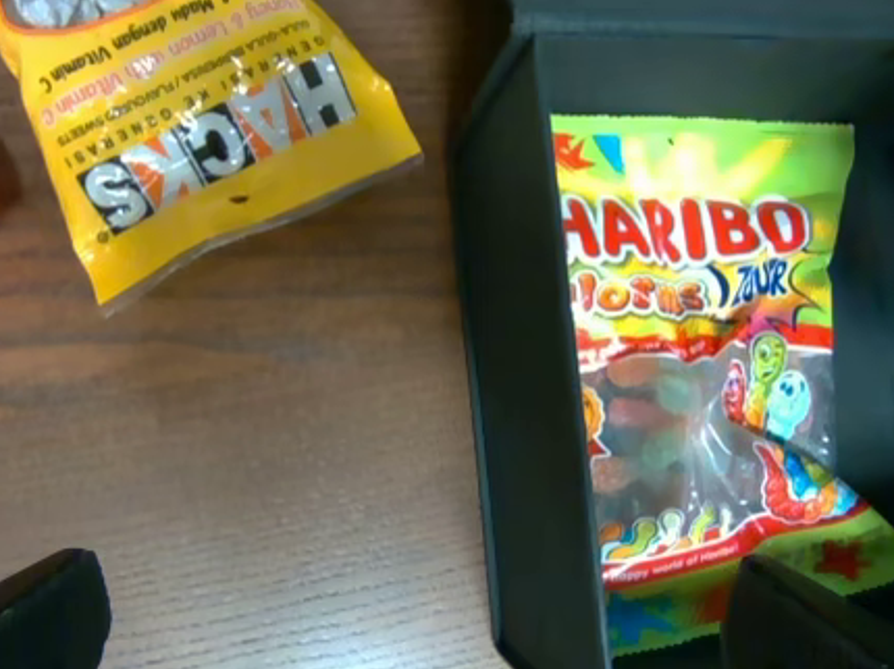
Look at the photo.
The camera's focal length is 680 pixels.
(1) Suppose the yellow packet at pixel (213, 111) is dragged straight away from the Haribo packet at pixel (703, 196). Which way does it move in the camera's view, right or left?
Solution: Left
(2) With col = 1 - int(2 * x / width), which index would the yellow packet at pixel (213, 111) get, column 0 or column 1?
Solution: Column 1
